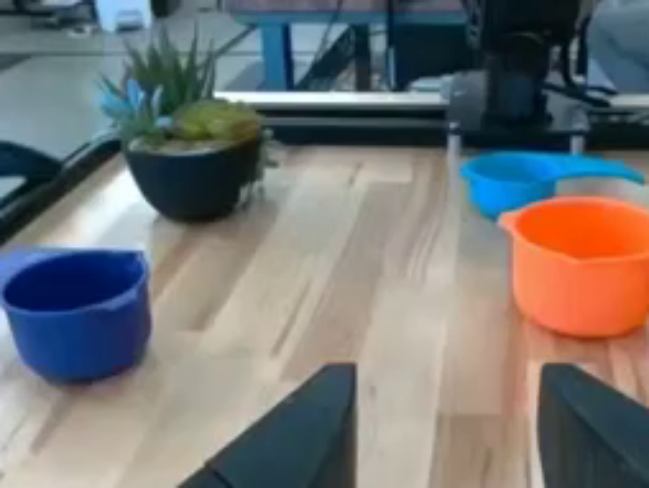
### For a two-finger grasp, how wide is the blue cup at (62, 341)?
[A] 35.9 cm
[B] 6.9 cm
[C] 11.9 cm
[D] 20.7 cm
[B] 6.9 cm

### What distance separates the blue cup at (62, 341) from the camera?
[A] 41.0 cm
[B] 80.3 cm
[A] 41.0 cm

